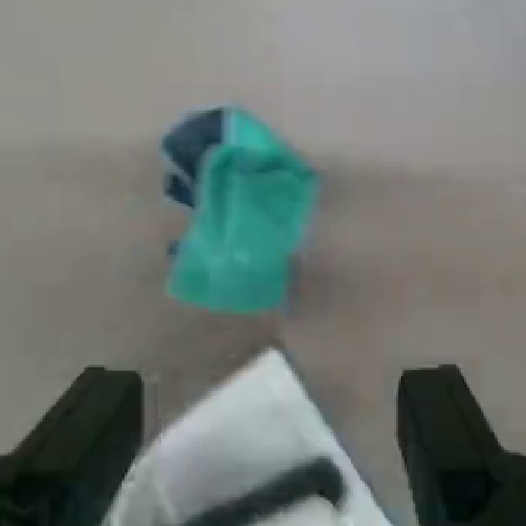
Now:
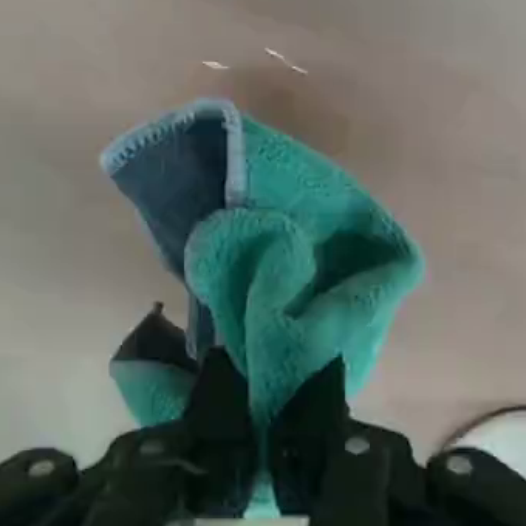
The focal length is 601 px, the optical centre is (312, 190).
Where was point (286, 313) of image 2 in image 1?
moved
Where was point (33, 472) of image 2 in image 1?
on the gripper
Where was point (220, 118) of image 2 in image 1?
moved
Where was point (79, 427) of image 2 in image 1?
out of view
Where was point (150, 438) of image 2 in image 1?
on the gripper
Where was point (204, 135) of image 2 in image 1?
moved
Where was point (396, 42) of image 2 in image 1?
out of view
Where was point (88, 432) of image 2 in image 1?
out of view
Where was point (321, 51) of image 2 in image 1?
out of view
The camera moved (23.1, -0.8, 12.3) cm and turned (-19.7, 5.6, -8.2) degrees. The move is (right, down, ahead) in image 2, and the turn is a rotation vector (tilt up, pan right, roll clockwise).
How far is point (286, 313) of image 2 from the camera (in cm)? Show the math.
Match in image 1: it moved, so can't triangulate
Depth by eye ≈ 13.1 cm
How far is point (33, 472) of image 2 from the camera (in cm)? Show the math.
Match in image 1: it moves with the camera, so can't triangulate
Depth by eye ≈ 9.4 cm
